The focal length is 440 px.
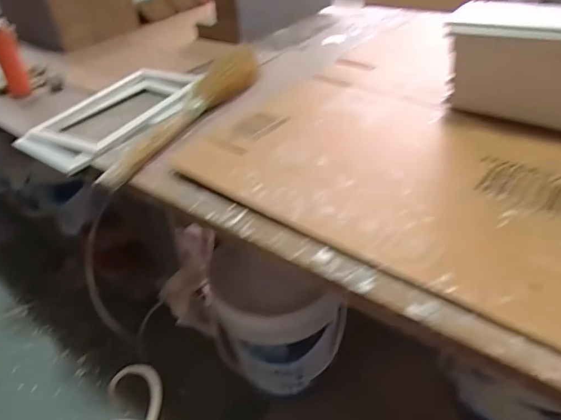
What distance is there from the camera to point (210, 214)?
74.3 centimetres

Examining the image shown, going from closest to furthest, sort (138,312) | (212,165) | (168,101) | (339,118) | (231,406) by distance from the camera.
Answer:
(212,165) < (339,118) < (168,101) < (231,406) < (138,312)

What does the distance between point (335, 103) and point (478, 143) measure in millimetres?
322

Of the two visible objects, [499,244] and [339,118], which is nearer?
[499,244]

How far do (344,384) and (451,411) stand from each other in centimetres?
26.1

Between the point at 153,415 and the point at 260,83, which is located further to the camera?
the point at 260,83

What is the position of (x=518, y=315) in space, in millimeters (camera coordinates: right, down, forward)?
(281, 125, 536)

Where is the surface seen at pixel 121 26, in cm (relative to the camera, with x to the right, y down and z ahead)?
(-62.9, -72.5, 168.6)

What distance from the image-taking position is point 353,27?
1.438 meters

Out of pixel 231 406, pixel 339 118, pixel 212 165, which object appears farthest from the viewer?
pixel 231 406

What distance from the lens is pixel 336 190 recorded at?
74.3 cm

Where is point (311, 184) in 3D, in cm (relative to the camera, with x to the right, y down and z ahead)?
(5.3, -4.5, 75.9)

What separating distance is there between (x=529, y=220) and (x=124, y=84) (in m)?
1.042

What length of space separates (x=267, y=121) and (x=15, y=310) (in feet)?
4.100

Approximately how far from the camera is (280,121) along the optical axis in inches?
37.87

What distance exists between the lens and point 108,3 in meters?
1.601

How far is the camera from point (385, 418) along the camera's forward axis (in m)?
1.109

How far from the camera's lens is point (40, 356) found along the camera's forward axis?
143.3 cm

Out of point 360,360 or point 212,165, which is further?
point 360,360

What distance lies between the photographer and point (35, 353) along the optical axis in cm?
144.7

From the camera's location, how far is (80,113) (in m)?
1.077

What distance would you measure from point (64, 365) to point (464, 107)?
1409 mm

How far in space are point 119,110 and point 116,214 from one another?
355 millimetres
